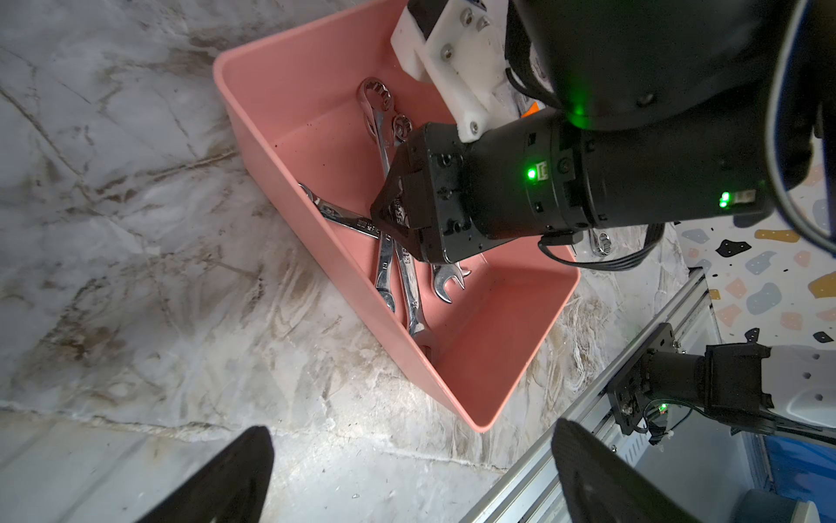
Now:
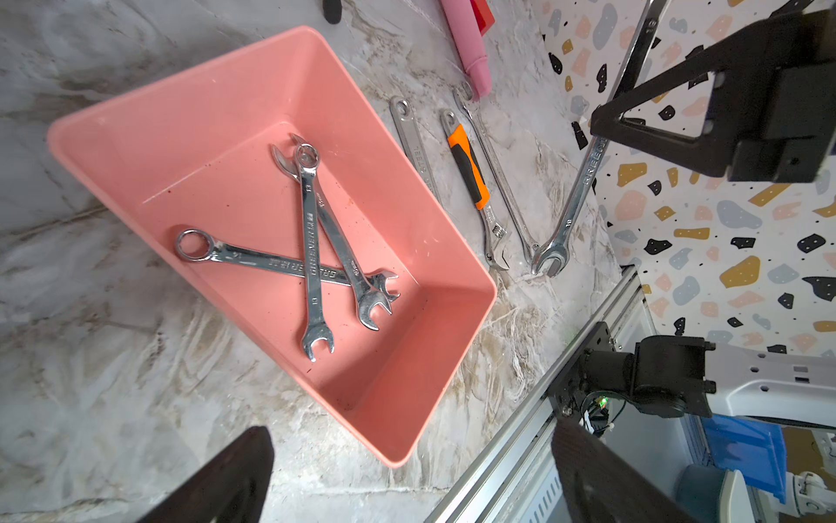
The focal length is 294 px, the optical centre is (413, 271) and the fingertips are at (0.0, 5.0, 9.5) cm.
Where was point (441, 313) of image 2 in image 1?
[511, 293]
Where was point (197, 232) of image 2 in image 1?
[300, 185]
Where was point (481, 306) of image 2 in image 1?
[561, 288]
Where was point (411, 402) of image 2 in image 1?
[482, 375]
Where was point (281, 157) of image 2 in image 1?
[374, 124]
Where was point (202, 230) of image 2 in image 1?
[304, 184]
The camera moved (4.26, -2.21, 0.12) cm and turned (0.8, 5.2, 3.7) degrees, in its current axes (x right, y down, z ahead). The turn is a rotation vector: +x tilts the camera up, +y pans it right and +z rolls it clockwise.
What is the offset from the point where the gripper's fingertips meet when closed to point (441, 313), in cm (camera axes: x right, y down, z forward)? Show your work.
In image 1: (511, 293)
Lens distortion: small
Without the rotation = (511, 293) rotated by (-0.8, -5.2, -3.7) degrees = (484, 291)
Disparity in x = 484 - 441 = 43 px
Pixels from centre = 484 - 413 = 71 px
Depth = (focal length * move right - pixels from centre * move ahead) / disparity = (294 * 4.26 - 71 * 0.12) / 43 = (1252.44 - 8.52) / 43 = 1243.92 / 43 = 28.9 cm
Right of the camera: about 2.7 cm
Down from the camera: about 3.8 cm
From the fingertips = (right, down, depth) - fingertips = (2.7, 3.8, 28.9) - (0.0, 5.0, 9.5) = (2.7, -1.2, 19.4) cm
Would the fingertips close on that exact spot? no
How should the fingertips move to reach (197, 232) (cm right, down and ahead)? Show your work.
In image 1: (300, 185)
Lens distortion: small
Without the rotation = (300, 185) rotated by (-0.8, -5.2, -3.7) degrees = (263, 195)
Disparity in x = 263 - 197 = 66 px
Pixels from centre = 263 - 413 = -150 px
Depth = (focal length * move right - pixels from centre * move ahead) / disparity = (294 * 4.26 - (-150) * 0.12) / 66 = (1252.44 - (-18)) / 66 = 1270.44 / 66 = 19.2 cm
Right of the camera = (x - centre x) * depth / focal length = (197 - 413) * 19.2 / 294 = -14.1 cm
Down from the camera = (y - centre y) * depth / focal length = (232 - 271) * 19.2 / 294 = -2.5 cm
From the fingertips = (right, down, depth) - fingertips = (-14.1, -2.5, 19.2) - (0.0, 5.0, 9.5) = (-14.1, -7.5, 9.7) cm
Would the fingertips close on that exact spot? no
